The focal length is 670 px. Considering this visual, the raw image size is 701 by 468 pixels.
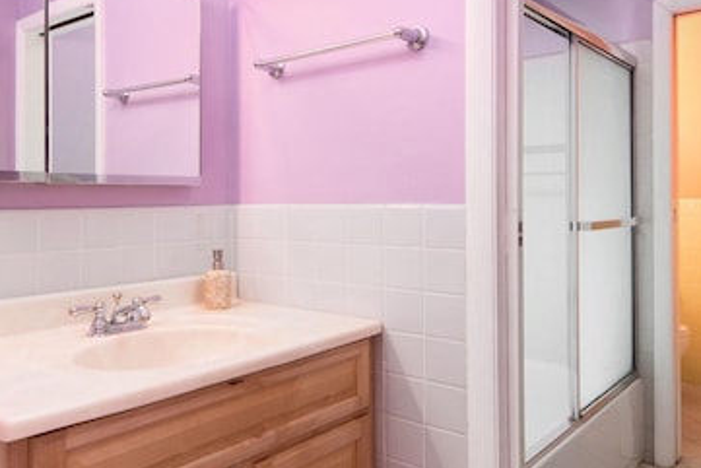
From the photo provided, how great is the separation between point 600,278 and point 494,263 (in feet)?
4.96

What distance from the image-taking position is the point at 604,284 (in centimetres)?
289

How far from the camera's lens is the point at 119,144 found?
5.42 ft

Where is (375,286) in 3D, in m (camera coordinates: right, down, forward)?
(0.06, 0.13, 1.69)

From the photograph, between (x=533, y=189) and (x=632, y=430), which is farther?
(x=632, y=430)

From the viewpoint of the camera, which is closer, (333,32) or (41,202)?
(41,202)

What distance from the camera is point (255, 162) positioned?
194 cm

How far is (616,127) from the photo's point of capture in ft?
9.91

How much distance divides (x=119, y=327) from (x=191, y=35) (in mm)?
853

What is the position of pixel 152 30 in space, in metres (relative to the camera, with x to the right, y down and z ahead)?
(-0.53, -0.54, 1.76)

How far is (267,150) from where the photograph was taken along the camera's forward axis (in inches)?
75.1

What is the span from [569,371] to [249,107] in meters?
1.52

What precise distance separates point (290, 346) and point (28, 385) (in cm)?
52

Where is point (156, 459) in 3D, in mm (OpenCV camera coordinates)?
(-329, 383, 1076)

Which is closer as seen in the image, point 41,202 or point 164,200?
point 41,202

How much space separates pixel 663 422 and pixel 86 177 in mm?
2641

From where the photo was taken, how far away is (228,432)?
122 centimetres

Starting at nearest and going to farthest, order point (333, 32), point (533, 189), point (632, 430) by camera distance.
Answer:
point (333, 32)
point (533, 189)
point (632, 430)

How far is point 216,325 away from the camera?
1.64 m

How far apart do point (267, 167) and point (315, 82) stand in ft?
0.91

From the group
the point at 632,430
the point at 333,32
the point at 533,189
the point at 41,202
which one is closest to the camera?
the point at 41,202

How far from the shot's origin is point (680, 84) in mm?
4360

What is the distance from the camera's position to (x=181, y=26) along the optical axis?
72.1 inches
